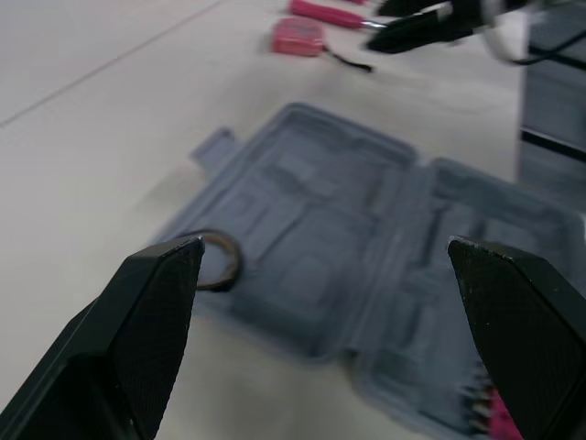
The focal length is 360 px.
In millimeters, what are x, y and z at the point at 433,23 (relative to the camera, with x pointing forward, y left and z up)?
(308, -122, 169)

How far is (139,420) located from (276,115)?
266mm

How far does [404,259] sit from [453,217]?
6.0cm

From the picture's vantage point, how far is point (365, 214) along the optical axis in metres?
0.253

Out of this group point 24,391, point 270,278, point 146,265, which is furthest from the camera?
point 270,278

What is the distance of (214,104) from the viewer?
1.093 feet

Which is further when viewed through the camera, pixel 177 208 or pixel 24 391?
pixel 177 208

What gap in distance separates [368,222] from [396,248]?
0.031m

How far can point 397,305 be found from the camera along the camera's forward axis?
0.683ft

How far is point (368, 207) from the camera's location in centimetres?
25.7

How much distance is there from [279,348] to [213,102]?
0.794 ft

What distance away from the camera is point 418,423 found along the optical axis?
160 millimetres

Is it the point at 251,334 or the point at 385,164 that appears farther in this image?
the point at 385,164

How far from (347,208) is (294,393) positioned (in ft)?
0.422

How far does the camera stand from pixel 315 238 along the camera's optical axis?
0.780ft

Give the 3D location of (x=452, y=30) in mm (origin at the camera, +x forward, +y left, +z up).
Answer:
(306, -138, 162)

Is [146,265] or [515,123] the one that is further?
[515,123]

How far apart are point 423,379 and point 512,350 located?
0.425 ft

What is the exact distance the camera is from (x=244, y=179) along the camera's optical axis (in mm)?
262

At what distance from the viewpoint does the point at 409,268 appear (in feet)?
0.737

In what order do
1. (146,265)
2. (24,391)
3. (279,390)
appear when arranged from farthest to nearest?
1. (279,390)
2. (146,265)
3. (24,391)

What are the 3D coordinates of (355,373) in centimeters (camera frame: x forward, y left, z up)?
(18.6, -3.3, -8.1)

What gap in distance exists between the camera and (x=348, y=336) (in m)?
0.189
